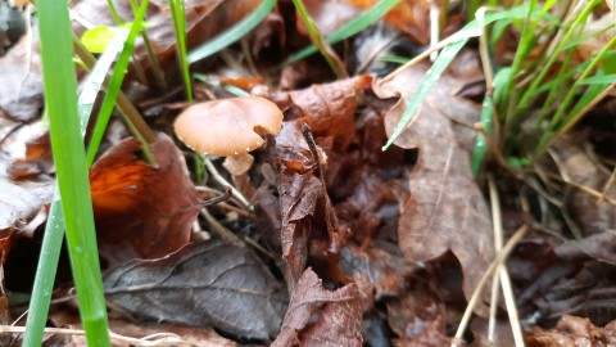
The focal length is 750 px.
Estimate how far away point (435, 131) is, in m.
0.244
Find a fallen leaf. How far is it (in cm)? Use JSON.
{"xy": [443, 172], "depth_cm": 23.7}
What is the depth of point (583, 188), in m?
0.240
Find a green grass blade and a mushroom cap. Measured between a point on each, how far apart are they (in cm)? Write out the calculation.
Green grass blade: at (426, 88), depth ~ 21.2 cm
Mushroom cap: at (229, 125), depth ~ 21.2 cm
Offset across the image ~ 5.7 cm
Depth offset = 21.2 - 21.2 = 0.0 cm
Total distance = sqrt(offset across the image**2 + depth offset**2) = sqrt(5.7**2 + 0.0**2) = 5.7 cm
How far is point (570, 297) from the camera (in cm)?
22.7
